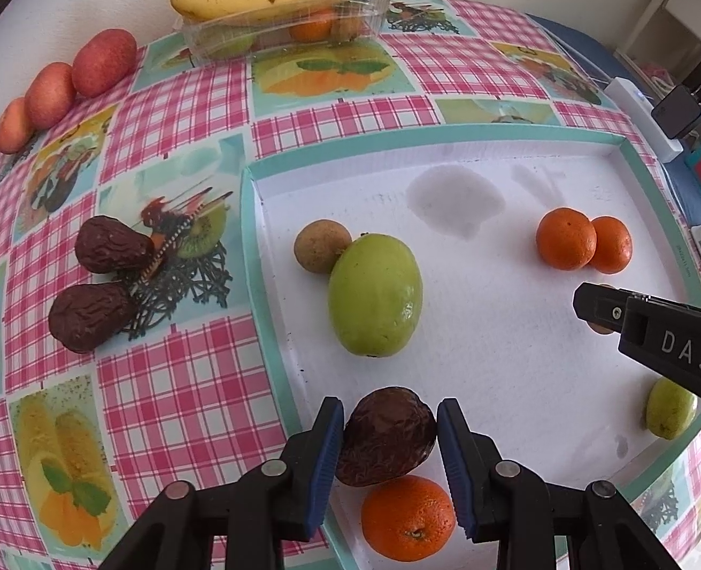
### Estimate how far from the lens the lone orange located at x=408, y=518 is.
It's roughly 97 mm from the lens.

### How much distance separates the camera from the large green fruit located at x=375, y=295?
It's roughly 121 mm from the lens.

### Let me know the depth of the dark wrinkled fruit located at x=387, y=435.
It's about 104 mm away.

### Estimate the distance from the camera to the white tray located at x=487, y=350.
That's 149 mm.

### Find the distance between the point at x=367, y=321 and the camera.
Estimated at 120 mm.

### i need the depth for the point at x=469, y=276
161 mm from the camera.

### The point at x=347, y=113 or the point at x=264, y=445, which one's closer?
It looks like the point at x=264, y=445 is nearer.

### which one is more distant the point at x=623, y=461 or the point at x=511, y=481
The point at x=623, y=461 is farther.

